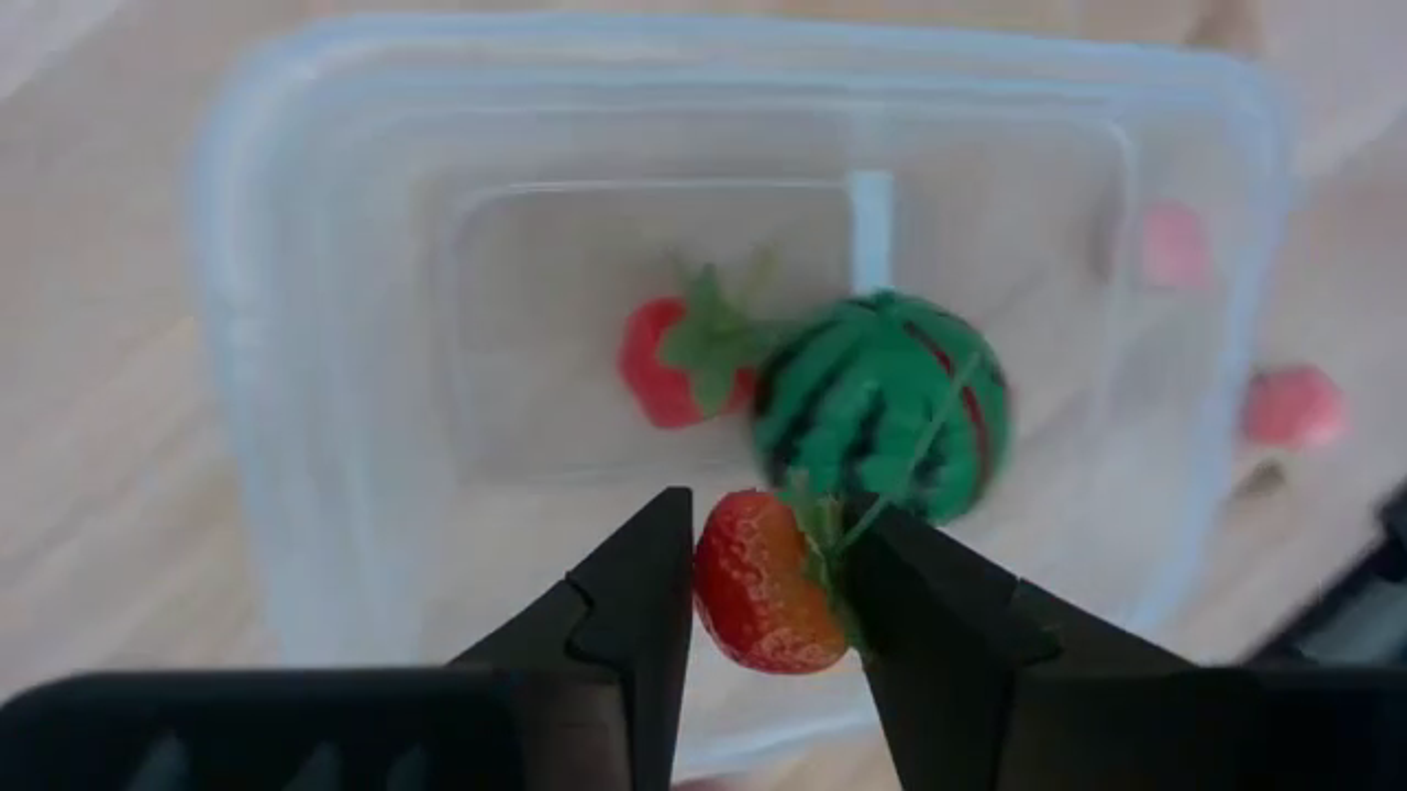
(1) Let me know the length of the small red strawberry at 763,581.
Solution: ~2.5 cm
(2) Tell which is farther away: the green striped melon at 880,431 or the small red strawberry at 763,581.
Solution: the green striped melon
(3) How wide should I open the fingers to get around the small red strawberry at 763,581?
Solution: ~1.6 cm
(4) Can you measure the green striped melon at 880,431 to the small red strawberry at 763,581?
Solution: ~7.0 cm
